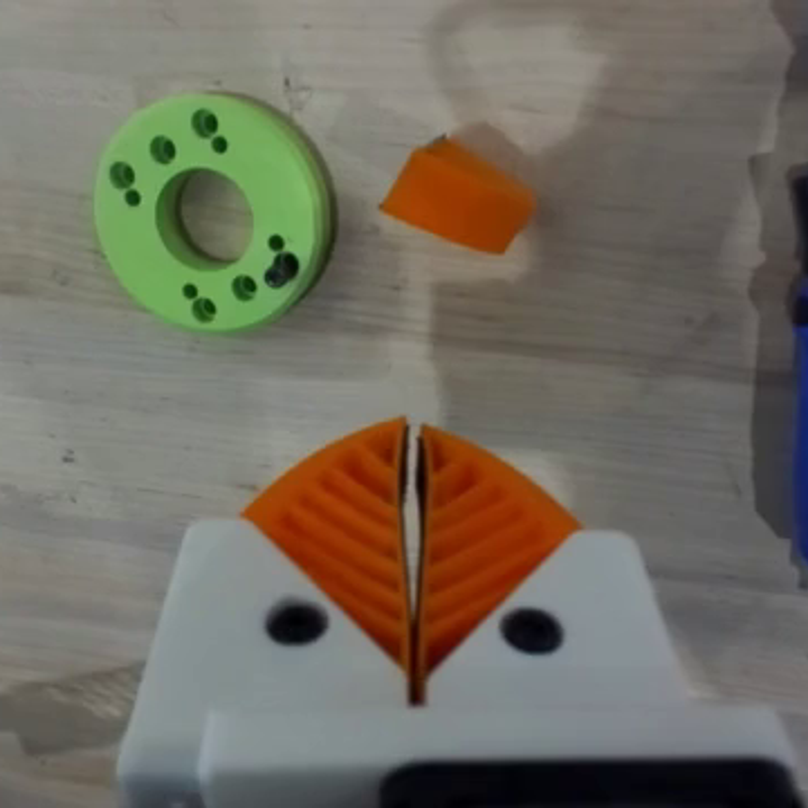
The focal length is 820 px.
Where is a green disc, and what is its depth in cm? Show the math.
Position in the image: (191, 133)
Edges: (95, 213), (331, 213)
Span in pixels = 331 - 95 = 236 px
True span ≈ 8.9 cm
Depth = focal length * true span / span in pixels = 820 * 8.9 / 236 = 30.9 cm
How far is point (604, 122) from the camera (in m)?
0.291
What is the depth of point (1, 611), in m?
0.403
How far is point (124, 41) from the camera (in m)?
0.304
